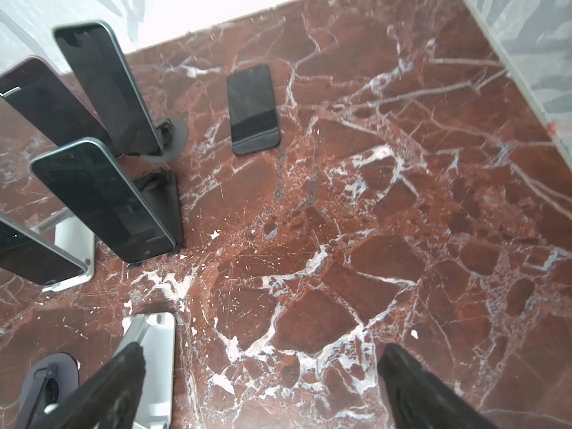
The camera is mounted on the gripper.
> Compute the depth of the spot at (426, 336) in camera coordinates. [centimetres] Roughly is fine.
Roughly 25cm from the viewpoint.
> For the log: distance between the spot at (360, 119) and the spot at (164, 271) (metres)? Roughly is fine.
I get 0.33m.
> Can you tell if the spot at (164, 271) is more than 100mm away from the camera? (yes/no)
Yes
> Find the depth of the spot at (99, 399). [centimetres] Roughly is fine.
The depth is 6cm.
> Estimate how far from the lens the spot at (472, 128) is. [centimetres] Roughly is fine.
Roughly 32cm from the viewpoint.
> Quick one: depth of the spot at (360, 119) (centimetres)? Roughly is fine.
Approximately 35cm.
